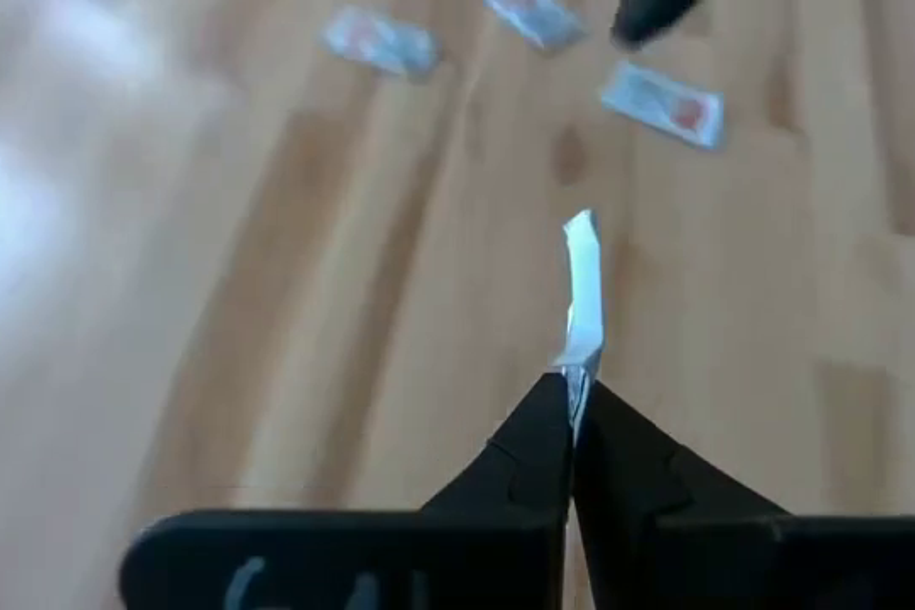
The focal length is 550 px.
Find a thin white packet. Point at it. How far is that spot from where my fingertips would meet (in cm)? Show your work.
Where the fingertips would meet: at (575, 407), depth: about 11.0 cm
Thin white packet: at (676, 109), depth: about 30.2 cm
Ahead = object depth - fingertip depth = 30.2 - 11.0 = 19.2 cm
Right of the fingertips: about 7.4 cm
Down from the fingertips: about -13.0 cm
Straight-line distance = sqrt(ahead^2 + right^2 + down^2) = sqrt(19.2^2 + 7.4^2 + (-13.0)^2) = 24.3 cm
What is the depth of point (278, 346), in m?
0.240
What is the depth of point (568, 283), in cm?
25.2
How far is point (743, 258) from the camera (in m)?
0.258
